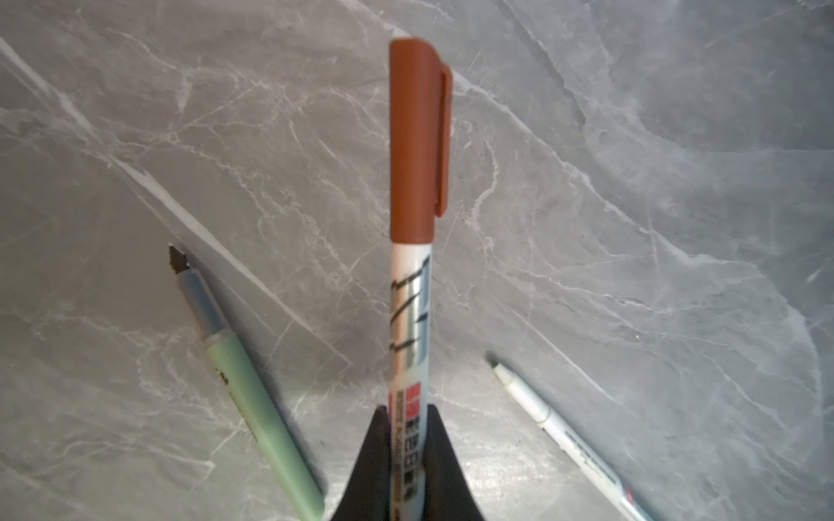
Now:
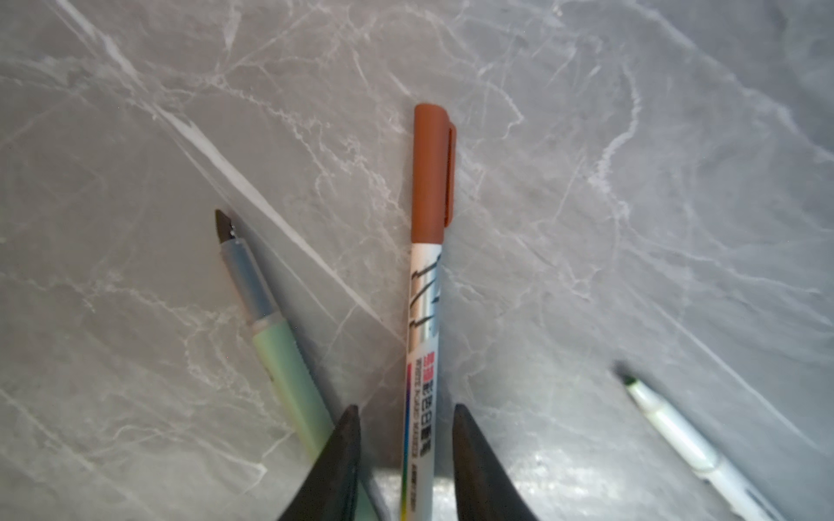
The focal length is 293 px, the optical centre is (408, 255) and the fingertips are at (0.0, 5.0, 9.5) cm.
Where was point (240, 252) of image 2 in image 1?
[195, 280]
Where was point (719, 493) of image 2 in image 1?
[551, 437]
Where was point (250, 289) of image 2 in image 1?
[204, 310]
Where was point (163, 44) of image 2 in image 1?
[118, 103]
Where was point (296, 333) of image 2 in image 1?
[244, 345]
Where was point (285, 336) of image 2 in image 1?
[236, 347]
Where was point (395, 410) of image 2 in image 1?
[325, 402]
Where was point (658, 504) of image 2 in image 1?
[518, 452]
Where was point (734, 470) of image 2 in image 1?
[559, 419]
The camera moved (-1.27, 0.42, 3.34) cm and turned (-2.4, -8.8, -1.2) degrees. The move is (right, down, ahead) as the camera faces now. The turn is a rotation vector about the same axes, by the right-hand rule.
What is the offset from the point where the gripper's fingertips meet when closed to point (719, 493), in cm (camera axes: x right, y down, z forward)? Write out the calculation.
Match in image 1: (551, 437)
Lens distortion: small
Without the rotation = (551, 437) rotated by (2.4, 8.8, 1.2) degrees = (603, 440)
Parallax in x = 603 − 719 = -116 px
Pixels from centre = 603 − 408 = 195 px
Depth = (focal length × move right − pixels from centre × move ahead) / parallax = (293 × (-1.27) − 195 × 3.34) / (-116) = (-372.11 − 651.3) / (-116) = -1023.41 / (-116) = 8.8 cm
Right of the camera ≈ 9.4 cm
Down from the camera ≈ 6.7 cm
Offset = (right, down, depth) − fingertips = (9.4, 6.7, 8.8) − (0.0, 5.0, 9.5) = (9.4, 1.7, -0.7) cm
Between the fingers? no
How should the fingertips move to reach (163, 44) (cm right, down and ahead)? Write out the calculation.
Match in image 1: (118, 103)
Lens distortion: small
Without the rotation = (118, 103) rotated by (2.4, 8.8, 1.2) degrees = (194, 102)
Parallax in y = 102 − 44 = 58 px
Pixels from centre = 102 − 255 = -153 px
Depth = (focal length × move down − pixels from centre × move ahead) / parallax = (293 × 0.42 − (-153) × 3.34) / 58 = (123.06 − (-511.02)) / 58 = 634.08 / 58 = 10.9 cm
Right of the camera ≈ -9.1 cm
Down from the camera ≈ -7.4 cm
Offset = (right, down, depth) − fingertips = (-9.1, -7.4, 10.9) − (0.0, 5.0, 9.5) = (-9.1, -12.4, 1.4) cm
Between the fingers? no
